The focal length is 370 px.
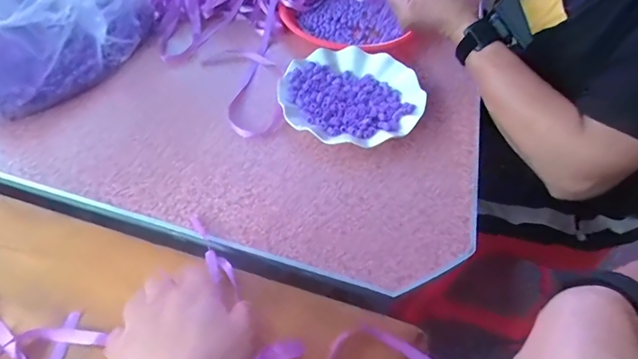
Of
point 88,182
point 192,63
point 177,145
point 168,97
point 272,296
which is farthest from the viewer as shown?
point 192,63

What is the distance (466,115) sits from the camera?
0.482m

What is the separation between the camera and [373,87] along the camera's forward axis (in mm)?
490

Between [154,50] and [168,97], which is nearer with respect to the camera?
[168,97]

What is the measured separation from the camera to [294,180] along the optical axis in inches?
15.90

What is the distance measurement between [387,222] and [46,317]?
1.024 ft

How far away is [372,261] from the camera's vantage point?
348mm

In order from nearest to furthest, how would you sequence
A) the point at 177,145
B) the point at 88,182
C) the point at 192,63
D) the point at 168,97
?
the point at 88,182 < the point at 177,145 < the point at 168,97 < the point at 192,63

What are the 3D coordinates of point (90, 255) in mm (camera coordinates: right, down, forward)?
(-213, 71, 343)

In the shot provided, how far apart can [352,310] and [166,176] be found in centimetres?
24.6

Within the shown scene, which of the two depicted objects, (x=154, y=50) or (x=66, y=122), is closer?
(x=66, y=122)

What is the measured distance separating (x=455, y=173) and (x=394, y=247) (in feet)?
0.422

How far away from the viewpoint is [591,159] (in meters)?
0.407

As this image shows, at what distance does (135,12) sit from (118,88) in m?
0.138

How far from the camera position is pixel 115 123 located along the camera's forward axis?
0.452m

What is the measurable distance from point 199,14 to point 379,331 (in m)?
0.542

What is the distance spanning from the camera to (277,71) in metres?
0.522

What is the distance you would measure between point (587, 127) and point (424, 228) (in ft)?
0.721

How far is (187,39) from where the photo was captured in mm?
575

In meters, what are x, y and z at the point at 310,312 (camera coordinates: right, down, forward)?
(-0.007, 0.112, 0.308)

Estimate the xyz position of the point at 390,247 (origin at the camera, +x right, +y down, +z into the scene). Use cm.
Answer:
(7.0, 6.7, 35.9)

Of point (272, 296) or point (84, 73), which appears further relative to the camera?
point (84, 73)

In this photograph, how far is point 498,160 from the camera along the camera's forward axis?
505mm
